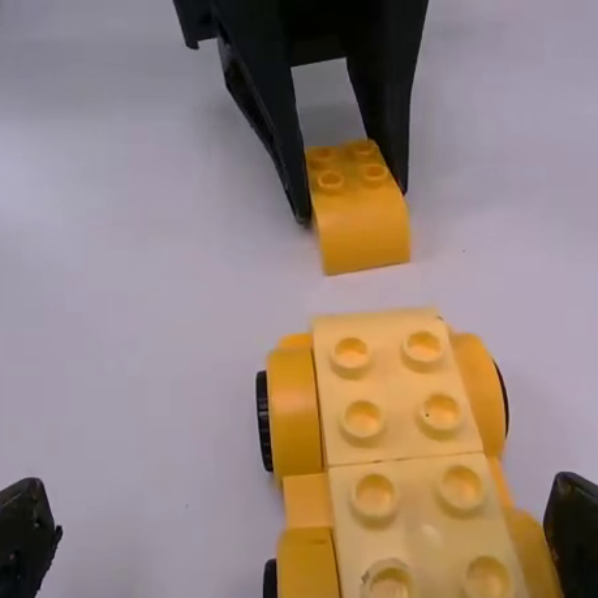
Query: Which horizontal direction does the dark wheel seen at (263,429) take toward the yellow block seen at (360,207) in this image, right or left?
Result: Right.
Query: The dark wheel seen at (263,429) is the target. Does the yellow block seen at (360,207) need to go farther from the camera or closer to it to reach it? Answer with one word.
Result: Closer.
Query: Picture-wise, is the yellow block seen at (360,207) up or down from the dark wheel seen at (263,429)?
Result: Up.
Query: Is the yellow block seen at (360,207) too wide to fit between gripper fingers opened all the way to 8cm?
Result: No.
